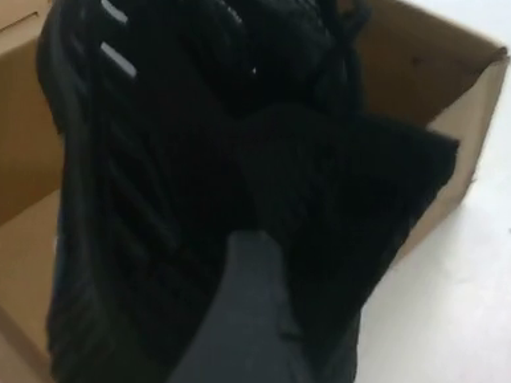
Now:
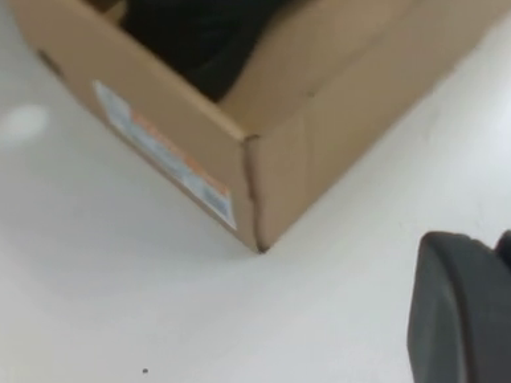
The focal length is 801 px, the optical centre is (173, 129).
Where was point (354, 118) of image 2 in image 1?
hidden
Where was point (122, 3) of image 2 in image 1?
out of view
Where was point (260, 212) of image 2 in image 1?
out of view
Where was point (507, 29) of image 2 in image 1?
[378, 288]
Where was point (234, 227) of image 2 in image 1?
out of view
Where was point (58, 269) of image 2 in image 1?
out of view
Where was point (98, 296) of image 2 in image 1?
out of view
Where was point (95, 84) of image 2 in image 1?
out of view
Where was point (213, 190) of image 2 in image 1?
out of view
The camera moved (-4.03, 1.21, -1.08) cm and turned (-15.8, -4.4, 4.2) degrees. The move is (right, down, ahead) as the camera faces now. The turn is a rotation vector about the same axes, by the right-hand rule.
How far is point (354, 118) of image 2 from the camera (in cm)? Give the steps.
Match in image 1: hidden, so can't triangulate
Estimated depth ~ 40.7 cm
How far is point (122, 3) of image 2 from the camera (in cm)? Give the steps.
Match in image 1: out of view, so can't triangulate
Estimated depth ~ 54.8 cm
